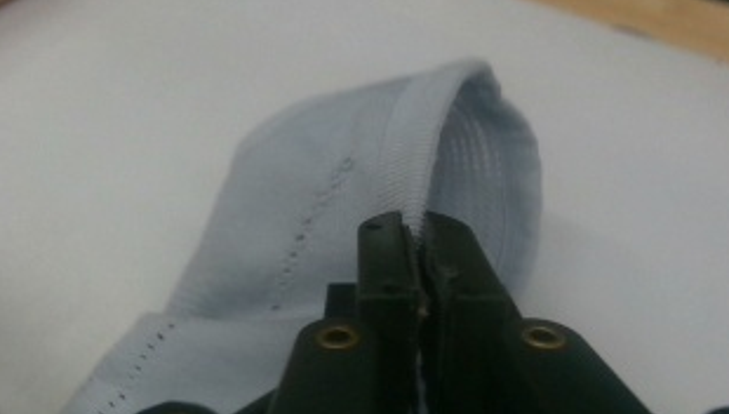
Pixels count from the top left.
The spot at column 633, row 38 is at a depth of 31 centimetres.
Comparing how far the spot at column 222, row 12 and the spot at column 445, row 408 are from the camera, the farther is the spot at column 222, row 12.
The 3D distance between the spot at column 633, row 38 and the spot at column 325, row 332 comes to 31 centimetres.
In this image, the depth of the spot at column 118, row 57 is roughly 30 centimetres.
